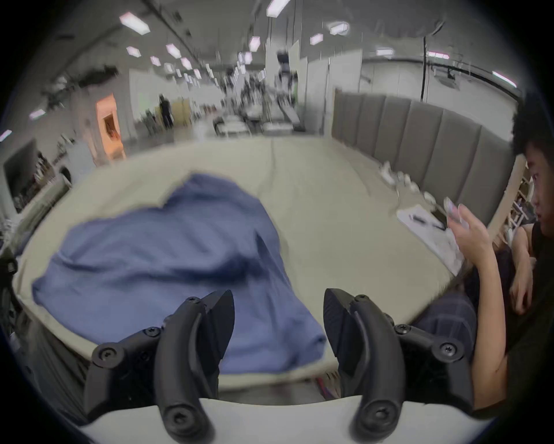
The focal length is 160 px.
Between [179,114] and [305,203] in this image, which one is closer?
[305,203]

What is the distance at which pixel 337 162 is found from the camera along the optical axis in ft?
2.026

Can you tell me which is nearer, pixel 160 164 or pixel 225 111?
pixel 160 164

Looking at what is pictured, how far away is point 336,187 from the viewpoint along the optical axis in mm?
439

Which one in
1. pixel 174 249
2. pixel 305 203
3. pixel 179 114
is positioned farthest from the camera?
pixel 179 114

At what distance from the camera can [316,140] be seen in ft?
3.086

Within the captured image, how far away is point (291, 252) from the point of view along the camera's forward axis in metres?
0.259

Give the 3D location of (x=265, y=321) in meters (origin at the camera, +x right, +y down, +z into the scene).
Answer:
(-0.013, 0.112, 0.165)

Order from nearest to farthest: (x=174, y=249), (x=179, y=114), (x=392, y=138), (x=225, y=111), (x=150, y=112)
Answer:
1. (x=174, y=249)
2. (x=392, y=138)
3. (x=225, y=111)
4. (x=150, y=112)
5. (x=179, y=114)

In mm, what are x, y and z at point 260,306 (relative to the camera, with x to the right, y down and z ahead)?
(-20, 100, 180)

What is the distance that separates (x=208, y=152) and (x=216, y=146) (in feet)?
0.432

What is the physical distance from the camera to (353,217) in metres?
0.335

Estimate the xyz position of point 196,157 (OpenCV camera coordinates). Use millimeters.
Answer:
(-352, -284, 629)

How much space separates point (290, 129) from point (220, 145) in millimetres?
1860

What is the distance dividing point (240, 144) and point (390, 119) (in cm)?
75.7

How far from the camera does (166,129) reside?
515.2cm

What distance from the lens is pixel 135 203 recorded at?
35.1cm

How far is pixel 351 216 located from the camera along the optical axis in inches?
13.33

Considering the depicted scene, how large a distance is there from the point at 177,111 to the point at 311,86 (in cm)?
587.2

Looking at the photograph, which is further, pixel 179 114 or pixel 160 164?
pixel 179 114

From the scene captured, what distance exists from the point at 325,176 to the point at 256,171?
218 mm

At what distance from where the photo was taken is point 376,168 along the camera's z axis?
0.609 m

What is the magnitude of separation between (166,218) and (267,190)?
24.3 centimetres
